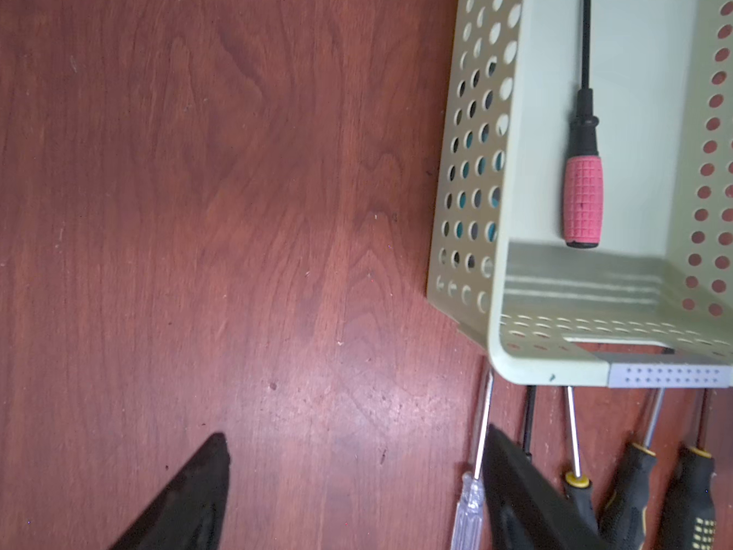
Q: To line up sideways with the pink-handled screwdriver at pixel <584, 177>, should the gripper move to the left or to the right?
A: Right.
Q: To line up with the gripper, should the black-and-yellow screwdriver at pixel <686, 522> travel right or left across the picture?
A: Left.
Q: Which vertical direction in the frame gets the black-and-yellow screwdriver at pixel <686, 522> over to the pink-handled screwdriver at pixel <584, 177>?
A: Up.
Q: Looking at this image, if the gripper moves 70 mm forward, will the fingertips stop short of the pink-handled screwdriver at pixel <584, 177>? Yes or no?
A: Yes.
